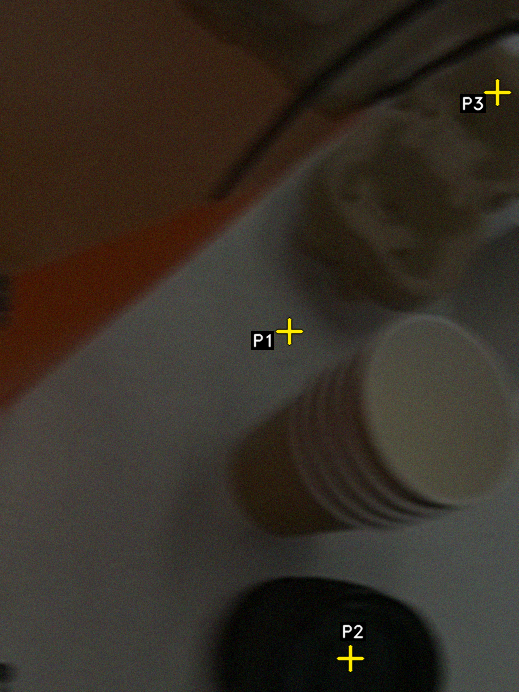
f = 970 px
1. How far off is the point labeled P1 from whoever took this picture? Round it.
Roughly 0.60 m.
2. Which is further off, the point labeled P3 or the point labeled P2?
My answer is the point labeled P3.
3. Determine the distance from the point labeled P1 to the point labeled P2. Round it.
Best guess: 0.21 m.
